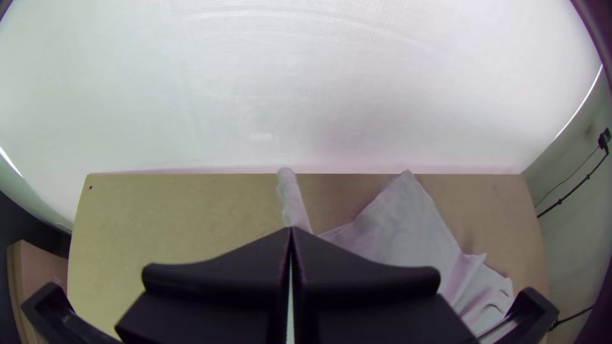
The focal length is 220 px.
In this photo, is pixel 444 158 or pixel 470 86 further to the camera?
pixel 444 158

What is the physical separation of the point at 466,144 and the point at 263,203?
424 mm

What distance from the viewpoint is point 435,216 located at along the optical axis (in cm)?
32.2

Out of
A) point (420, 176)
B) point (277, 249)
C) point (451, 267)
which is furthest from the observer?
point (420, 176)

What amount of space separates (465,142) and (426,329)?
0.469m

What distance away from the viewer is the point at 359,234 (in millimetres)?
291

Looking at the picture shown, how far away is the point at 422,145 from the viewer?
1.130 feet

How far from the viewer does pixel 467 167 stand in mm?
409

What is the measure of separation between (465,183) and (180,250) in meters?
0.549

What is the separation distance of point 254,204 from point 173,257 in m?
0.133

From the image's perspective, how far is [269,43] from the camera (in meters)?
0.184

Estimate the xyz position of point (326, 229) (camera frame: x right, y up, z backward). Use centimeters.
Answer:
(4.6, -7.4, -29.0)

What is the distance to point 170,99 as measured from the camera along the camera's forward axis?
0.218 meters

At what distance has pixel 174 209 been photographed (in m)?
0.273

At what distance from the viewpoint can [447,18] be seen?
15.0 centimetres

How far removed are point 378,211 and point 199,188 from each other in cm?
26.6

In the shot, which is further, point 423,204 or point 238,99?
point 423,204

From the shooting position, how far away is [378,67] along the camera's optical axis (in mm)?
215

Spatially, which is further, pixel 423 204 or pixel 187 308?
pixel 423 204

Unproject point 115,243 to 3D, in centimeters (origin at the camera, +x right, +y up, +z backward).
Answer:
(-25.2, -9.9, -22.8)

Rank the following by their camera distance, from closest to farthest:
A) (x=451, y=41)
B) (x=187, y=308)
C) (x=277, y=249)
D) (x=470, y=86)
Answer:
(x=187, y=308), (x=277, y=249), (x=451, y=41), (x=470, y=86)

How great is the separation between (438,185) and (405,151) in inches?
4.14

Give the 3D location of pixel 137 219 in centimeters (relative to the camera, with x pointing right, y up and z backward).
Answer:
(-22.1, -6.4, -25.4)
